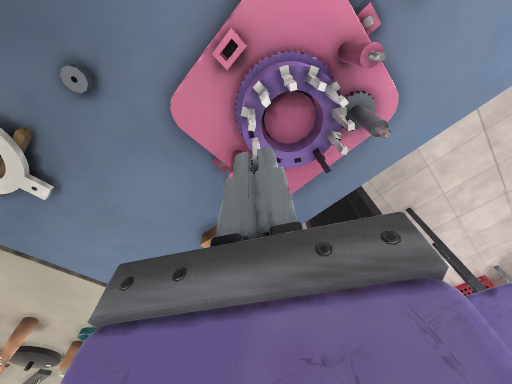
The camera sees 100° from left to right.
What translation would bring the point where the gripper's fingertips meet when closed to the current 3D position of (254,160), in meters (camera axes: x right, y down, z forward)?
(-0.002, -0.005, 0.001)

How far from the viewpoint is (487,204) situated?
58.05 inches

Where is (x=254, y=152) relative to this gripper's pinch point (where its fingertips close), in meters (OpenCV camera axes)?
(-0.002, -0.013, 0.011)

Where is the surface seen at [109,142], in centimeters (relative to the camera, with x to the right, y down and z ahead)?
(-19.8, -6.7, 29.2)

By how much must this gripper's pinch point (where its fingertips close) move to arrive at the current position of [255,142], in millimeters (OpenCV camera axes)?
(-2, -23, 25)

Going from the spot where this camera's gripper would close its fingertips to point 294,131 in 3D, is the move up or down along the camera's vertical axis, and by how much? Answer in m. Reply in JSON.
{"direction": "up", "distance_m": 0.047}

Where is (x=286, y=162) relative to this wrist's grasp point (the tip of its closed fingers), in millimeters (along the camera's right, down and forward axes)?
(32, -15, 82)

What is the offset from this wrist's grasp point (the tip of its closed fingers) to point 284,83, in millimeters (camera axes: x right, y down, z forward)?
(21, -68, 17)

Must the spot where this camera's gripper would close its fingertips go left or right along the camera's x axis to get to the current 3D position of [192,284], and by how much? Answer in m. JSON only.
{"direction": "left", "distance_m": 0.019}

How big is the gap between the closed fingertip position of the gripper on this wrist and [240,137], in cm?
12.3

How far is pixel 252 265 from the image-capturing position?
6.2cm

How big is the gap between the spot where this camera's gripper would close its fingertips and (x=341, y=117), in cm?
9.2

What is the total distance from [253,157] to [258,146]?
0.68 inches

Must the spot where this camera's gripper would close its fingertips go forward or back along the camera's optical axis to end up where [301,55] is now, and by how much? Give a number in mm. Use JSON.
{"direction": "forward", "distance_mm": 54}

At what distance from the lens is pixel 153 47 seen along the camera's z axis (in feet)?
0.760

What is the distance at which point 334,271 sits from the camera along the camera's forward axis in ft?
0.178

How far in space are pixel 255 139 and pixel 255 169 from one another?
4.9 centimetres

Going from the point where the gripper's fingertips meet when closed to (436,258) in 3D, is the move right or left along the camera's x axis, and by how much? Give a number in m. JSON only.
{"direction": "right", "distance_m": 0.041}

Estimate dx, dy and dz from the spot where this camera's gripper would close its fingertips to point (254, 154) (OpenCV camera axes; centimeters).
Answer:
(-0.2, -1.1, 0.8)
